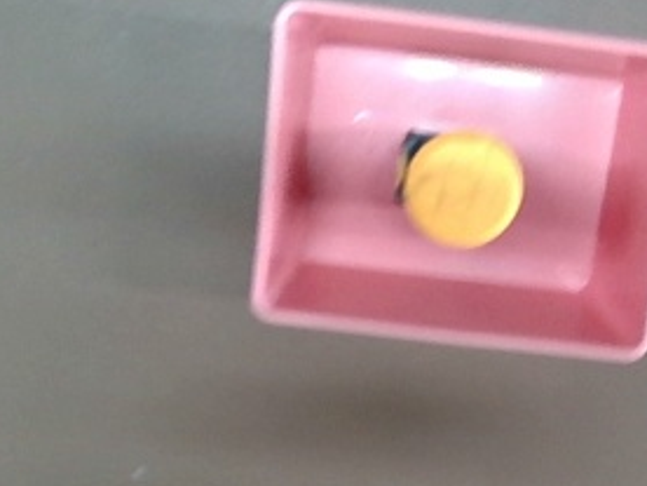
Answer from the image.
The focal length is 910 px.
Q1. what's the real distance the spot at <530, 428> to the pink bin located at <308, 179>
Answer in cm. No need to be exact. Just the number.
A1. 15

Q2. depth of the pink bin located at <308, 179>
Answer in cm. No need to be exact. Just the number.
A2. 38

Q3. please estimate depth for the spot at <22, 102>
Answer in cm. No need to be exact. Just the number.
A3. 39

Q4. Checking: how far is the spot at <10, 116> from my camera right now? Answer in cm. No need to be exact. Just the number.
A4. 39

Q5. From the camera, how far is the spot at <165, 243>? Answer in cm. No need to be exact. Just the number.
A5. 39

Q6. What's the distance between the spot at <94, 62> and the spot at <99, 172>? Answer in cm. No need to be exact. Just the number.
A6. 4

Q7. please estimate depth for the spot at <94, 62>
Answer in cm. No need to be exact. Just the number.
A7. 38

